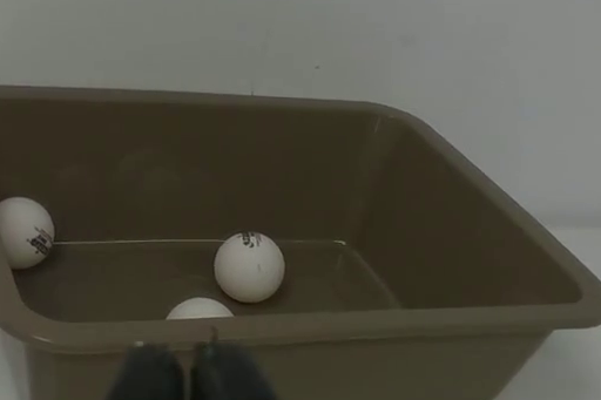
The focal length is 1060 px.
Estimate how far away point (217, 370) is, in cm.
10.6
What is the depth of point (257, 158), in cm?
62.9
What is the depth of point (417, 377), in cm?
48.9
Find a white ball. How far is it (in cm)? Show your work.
Position in the image: (248, 259)
Edges: (214, 267), (284, 267)
Span in the image = 284 − 214 = 70 px
Actual span ≈ 3.9 cm
Depth = focal length × actual span ÷ span in the image = 1060 × 3.9 ÷ 70 = 59.1 cm
